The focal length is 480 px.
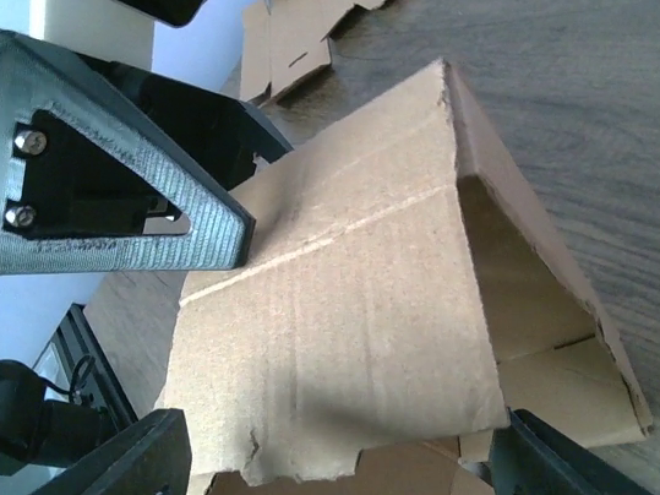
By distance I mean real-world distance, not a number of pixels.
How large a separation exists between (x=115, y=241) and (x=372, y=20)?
1.583ft

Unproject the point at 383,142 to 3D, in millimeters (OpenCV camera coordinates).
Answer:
(13, -25, 117)

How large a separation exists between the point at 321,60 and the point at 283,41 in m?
0.13

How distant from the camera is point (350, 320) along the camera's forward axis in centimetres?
9.8

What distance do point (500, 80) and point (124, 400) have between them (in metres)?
0.49

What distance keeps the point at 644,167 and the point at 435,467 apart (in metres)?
0.20

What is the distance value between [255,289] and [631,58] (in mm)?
305

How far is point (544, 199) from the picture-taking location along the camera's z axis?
11.67 inches

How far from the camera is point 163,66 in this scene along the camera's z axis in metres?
0.73

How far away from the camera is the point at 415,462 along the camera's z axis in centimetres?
23.1

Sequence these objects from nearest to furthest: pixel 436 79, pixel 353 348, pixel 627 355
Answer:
pixel 353 348
pixel 436 79
pixel 627 355

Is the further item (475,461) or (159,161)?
(475,461)

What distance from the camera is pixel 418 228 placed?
98mm

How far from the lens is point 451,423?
3.08 inches

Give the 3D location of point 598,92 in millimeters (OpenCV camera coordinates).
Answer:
(173, -99, 307)

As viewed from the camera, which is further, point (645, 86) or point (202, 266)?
point (645, 86)

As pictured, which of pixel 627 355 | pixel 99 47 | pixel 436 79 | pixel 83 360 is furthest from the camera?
pixel 83 360

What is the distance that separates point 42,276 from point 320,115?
0.50 metres

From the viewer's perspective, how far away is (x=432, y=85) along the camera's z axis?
0.12m

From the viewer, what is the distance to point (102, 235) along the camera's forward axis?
0.447 feet

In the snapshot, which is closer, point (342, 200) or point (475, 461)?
point (342, 200)

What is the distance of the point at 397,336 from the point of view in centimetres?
9.0

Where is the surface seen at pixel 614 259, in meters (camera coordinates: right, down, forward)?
(0.153, 0.006, 0.254)
